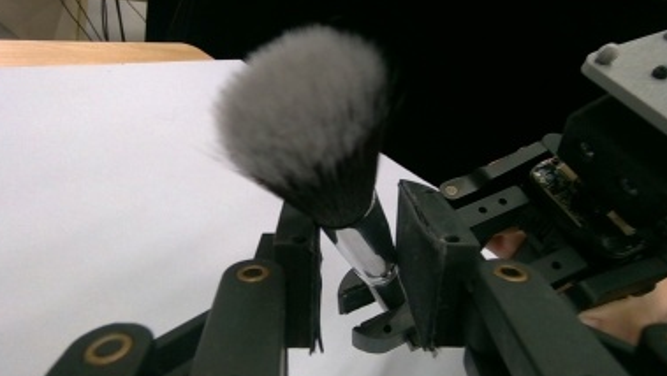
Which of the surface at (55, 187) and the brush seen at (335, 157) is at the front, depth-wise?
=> brush seen at (335, 157)
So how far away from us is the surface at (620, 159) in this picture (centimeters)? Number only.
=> 13.9
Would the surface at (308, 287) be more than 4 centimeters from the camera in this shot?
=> yes
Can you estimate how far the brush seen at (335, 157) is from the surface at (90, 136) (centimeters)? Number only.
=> 30.8
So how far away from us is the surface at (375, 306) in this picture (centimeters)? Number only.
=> 28.1
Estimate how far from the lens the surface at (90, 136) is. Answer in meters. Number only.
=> 0.302
